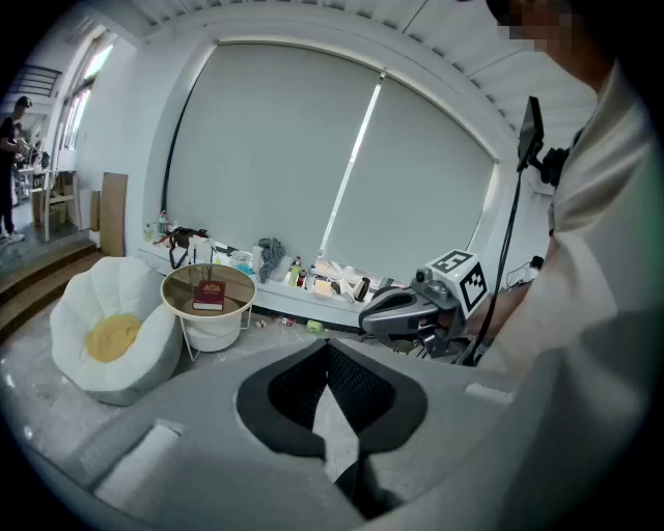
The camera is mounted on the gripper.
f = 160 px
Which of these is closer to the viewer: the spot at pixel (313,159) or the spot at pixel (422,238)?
the spot at pixel (313,159)
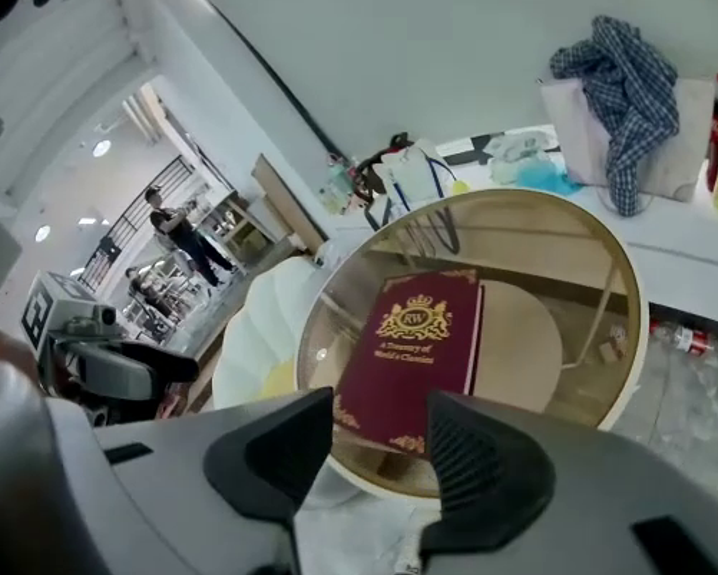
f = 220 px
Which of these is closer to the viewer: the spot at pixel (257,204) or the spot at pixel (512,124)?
the spot at pixel (512,124)
